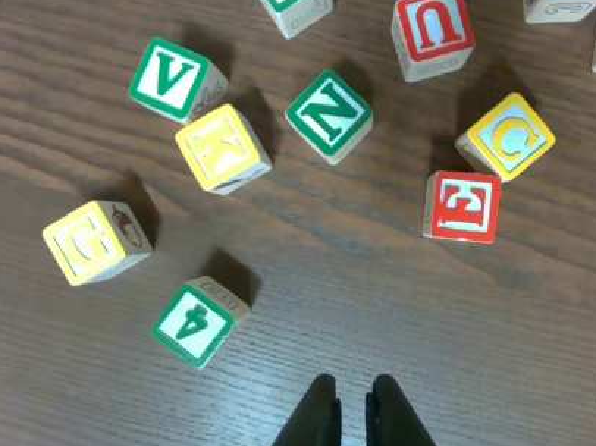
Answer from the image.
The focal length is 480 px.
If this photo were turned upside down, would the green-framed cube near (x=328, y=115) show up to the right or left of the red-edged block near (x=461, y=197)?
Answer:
right
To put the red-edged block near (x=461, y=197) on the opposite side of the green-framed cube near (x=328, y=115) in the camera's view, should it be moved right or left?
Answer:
left
